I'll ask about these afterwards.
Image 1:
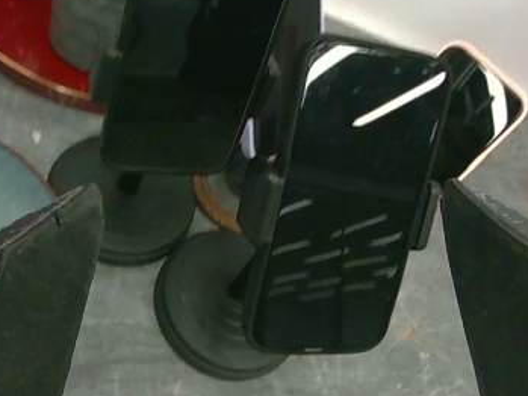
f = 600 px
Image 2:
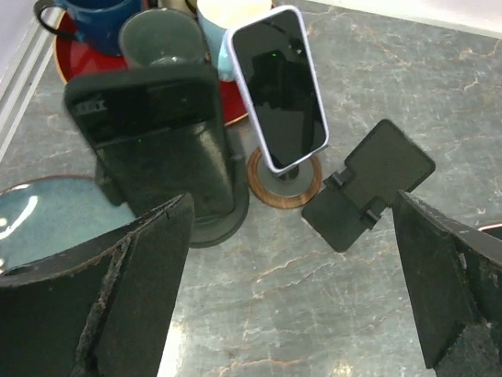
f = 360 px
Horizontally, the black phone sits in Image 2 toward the left.
